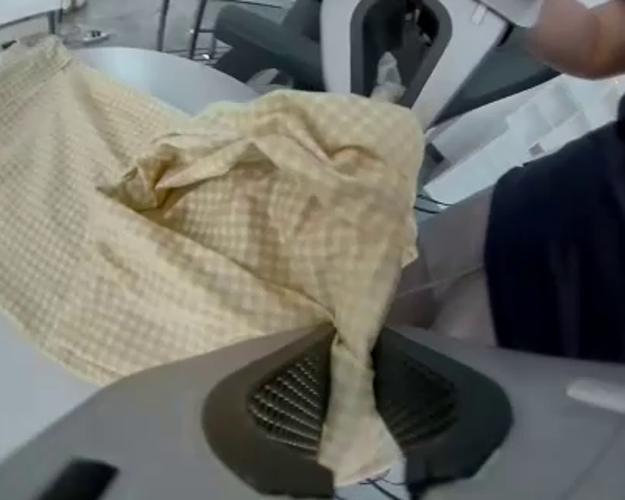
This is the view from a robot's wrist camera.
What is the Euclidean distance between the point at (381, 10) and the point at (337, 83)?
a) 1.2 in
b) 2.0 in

b

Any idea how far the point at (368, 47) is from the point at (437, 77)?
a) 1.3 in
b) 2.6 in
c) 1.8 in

c

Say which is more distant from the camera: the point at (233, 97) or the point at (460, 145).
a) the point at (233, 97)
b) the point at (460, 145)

b

